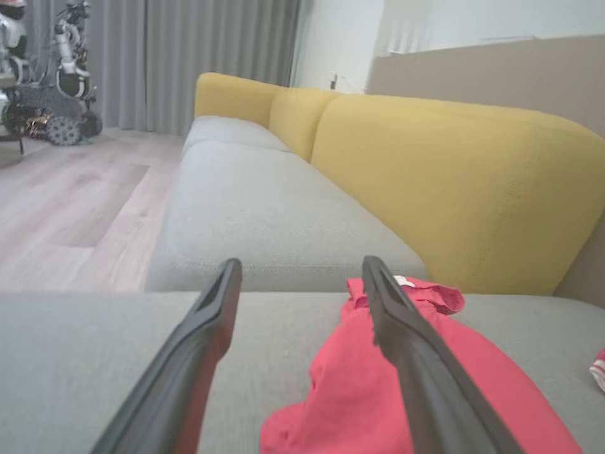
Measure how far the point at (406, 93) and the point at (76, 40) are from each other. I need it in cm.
Estimated: 227.4 centimetres.
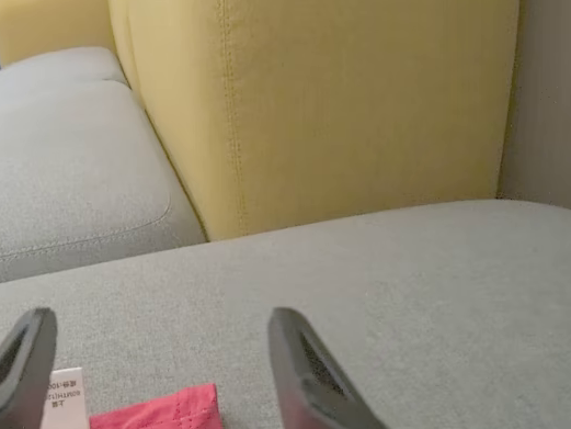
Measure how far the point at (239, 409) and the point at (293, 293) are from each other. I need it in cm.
Estimated: 11.1 centimetres.
